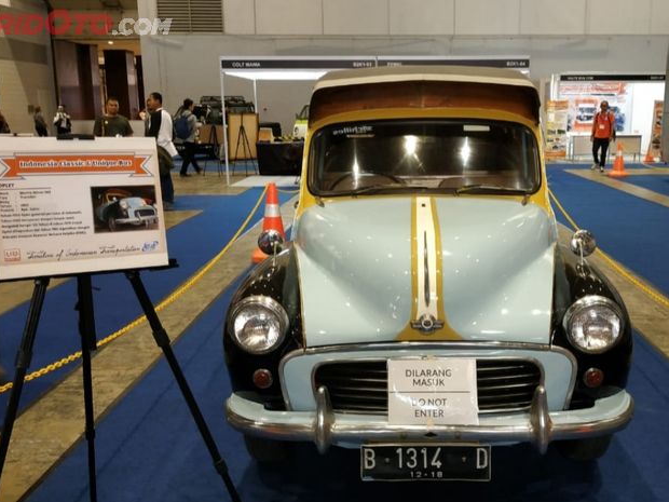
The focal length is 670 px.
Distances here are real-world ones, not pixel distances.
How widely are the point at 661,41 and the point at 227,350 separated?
27.7 meters

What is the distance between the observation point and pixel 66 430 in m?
3.91

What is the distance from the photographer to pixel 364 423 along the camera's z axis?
2.69 m

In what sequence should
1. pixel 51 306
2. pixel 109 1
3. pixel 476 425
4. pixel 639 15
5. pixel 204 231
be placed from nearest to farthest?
pixel 476 425 → pixel 51 306 → pixel 204 231 → pixel 639 15 → pixel 109 1

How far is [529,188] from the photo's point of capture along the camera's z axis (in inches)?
157

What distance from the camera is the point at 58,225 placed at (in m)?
2.71

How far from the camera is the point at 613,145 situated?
21.8 meters

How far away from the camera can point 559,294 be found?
2982mm

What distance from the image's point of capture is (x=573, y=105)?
862 inches

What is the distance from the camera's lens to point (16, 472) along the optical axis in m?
3.45

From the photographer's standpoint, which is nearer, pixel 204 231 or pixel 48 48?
pixel 204 231

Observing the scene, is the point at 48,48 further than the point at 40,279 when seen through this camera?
Yes

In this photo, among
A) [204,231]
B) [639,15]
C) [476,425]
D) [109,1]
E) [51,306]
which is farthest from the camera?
[109,1]

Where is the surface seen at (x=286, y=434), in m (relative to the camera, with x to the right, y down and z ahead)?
(-0.20, 0.75, 2.75)

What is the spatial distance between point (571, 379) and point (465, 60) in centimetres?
1343

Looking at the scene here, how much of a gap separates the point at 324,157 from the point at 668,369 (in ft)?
9.10

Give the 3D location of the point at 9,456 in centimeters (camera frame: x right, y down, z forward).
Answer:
(-175, 110, 362)

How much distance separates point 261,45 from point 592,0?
12.8 meters

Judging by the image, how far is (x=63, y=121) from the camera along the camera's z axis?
25.1m

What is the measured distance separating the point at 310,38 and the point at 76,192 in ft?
81.6

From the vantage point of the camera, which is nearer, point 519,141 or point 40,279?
point 40,279

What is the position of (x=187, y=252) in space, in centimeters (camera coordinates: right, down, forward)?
(-189, 1, 863)

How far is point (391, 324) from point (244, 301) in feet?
2.23
